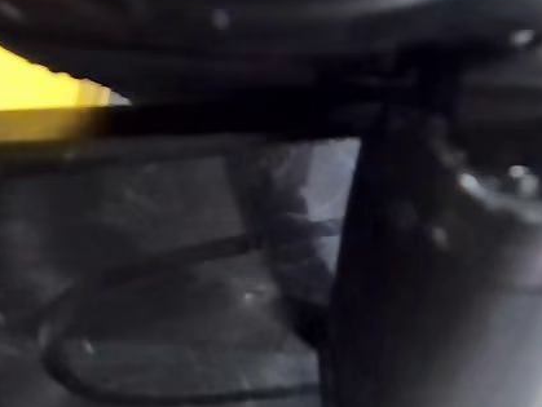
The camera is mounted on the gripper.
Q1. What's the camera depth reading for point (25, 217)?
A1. 73 millimetres.

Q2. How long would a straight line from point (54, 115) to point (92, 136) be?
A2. 15 millimetres.

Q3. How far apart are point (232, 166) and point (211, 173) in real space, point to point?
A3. 4 millimetres.

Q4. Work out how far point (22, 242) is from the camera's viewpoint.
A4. 75 millimetres.

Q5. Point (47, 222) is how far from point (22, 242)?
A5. 7 millimetres.

